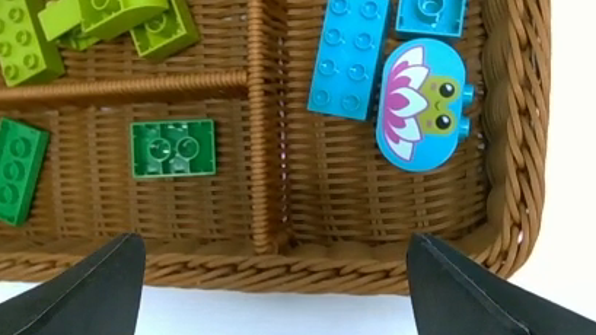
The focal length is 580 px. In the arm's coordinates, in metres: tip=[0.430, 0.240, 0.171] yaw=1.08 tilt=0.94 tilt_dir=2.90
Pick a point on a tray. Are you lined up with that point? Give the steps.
Tray: at (510, 26)
Spot straight below the gripper: (379, 216)
Error right in the image ≈ 0.067 m
Error up in the image ≈ 0.083 m
Image right, in the arm's axes = (cos(yaw), sin(yaw)) = (cos(1.08), sin(1.08)) = (0.471, 0.882)
Image up, in the arm's axes = (-sin(yaw), cos(yaw)) = (-0.882, 0.471)
Move = error right × image right + error up × image up = 0.067 × (0.471, 0.882) + 0.083 × (-0.882, 0.471) = (-0.042, 0.098) m
New position = tip + move = (0.430, 0.240) + (-0.042, 0.098) = (0.388, 0.338) m
Distance to move = √((-0.042)² + 0.098²) = 0.107 m
Lined up (within 0.02 m)? 0.107 ≥ 0.02, so no
